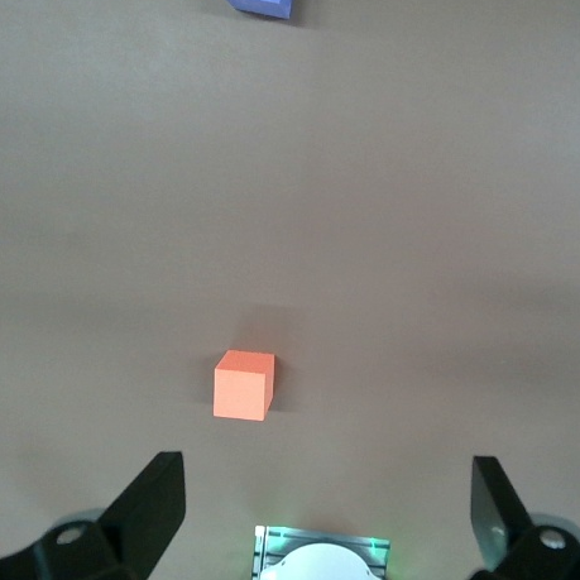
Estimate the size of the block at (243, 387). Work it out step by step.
Real span ~ 8.3 cm
Endpoints: (241, 418), (246, 351)
Apparent span = sqrt((246 - 241)**2 + (418 - 351)**2) = 67 px
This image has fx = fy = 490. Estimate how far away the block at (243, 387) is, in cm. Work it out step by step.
Distance from the camera = focal length * real span / apparent span = 490 * 8.3 / 67 = 60.7 cm
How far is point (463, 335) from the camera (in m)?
0.621
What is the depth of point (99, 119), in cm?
54.9
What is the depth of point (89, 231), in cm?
58.5
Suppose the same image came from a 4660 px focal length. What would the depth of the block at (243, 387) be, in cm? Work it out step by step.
Distance from the camera = focal length * real span / apparent span = 4660 * 8.3 / 67 = 577.3 cm
